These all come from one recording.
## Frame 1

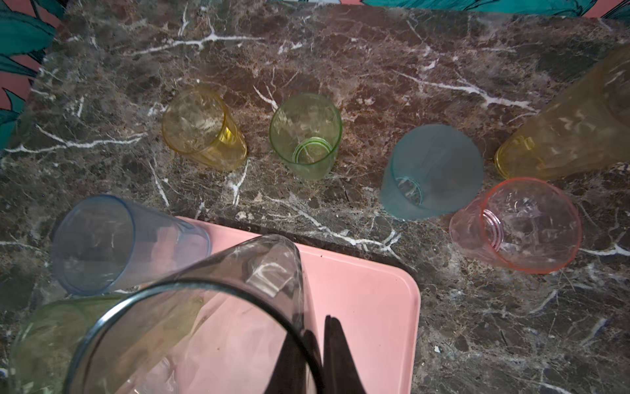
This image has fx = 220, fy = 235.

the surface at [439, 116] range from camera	12.9 in
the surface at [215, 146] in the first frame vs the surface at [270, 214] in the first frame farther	The surface at [270, 214] in the first frame
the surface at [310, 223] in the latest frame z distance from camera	12.6 in
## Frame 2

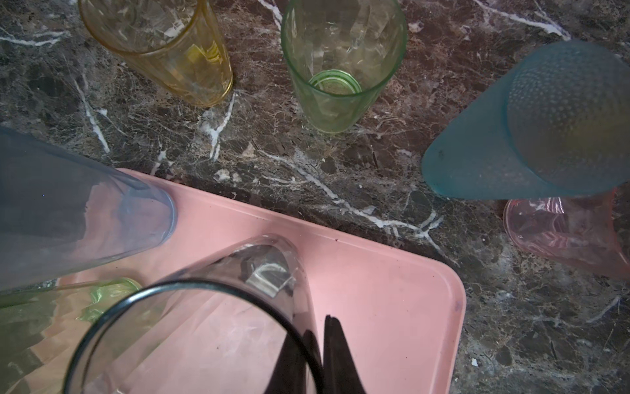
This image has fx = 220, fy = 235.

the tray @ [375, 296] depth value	8.6 in
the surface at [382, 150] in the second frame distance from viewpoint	9.2 in
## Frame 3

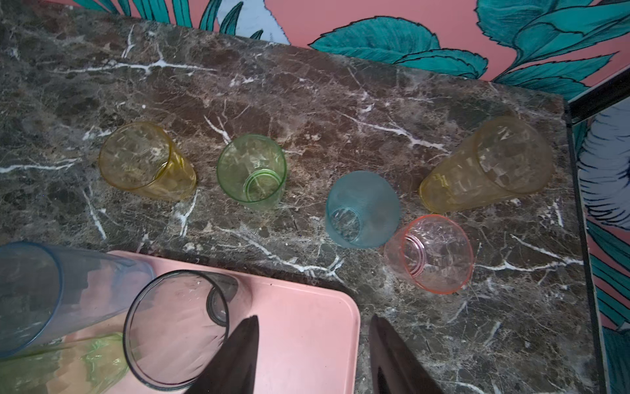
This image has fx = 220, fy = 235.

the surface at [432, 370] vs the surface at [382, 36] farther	The surface at [382, 36]
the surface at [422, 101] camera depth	16.0 in
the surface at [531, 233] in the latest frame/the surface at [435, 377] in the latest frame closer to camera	The surface at [435, 377] in the latest frame
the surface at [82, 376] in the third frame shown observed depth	10.6 in
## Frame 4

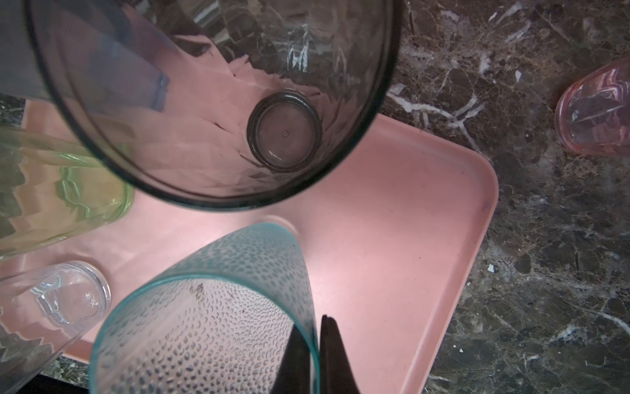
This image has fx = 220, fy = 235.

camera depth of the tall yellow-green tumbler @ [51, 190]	5.0 in
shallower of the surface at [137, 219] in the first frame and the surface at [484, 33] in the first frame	The surface at [137, 219] in the first frame
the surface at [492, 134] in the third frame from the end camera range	5.0 in
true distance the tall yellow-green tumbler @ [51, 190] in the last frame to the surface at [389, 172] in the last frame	8.9 in
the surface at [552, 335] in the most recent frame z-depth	8.3 in
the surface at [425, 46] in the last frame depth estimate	7.2 in
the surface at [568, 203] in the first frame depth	8.0 in
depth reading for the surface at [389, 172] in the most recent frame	7.5 in
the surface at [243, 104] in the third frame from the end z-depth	9.3 in
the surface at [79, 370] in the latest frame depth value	8.3 in
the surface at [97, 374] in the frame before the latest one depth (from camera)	10.9 in
